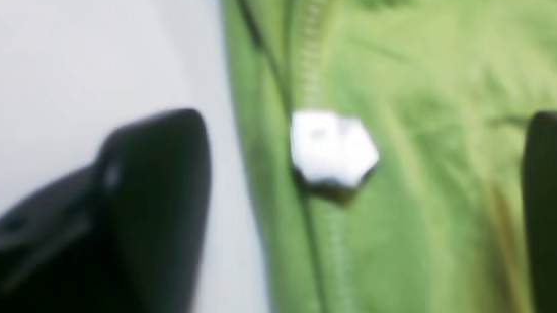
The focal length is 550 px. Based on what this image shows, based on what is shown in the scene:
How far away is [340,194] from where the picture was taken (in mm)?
113

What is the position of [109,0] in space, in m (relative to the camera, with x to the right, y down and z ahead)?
(-0.034, -0.032, 0.124)

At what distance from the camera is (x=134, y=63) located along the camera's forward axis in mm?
125

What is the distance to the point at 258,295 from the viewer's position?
0.12m

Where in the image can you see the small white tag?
[334,148]

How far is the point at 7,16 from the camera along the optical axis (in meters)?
0.12

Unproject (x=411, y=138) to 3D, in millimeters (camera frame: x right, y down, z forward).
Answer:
(29, -4, 117)

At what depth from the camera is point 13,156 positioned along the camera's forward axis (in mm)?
115

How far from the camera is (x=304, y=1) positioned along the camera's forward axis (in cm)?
11.3

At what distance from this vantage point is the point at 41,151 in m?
0.12

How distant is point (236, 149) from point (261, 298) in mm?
34

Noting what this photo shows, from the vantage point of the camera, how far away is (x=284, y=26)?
11.3cm
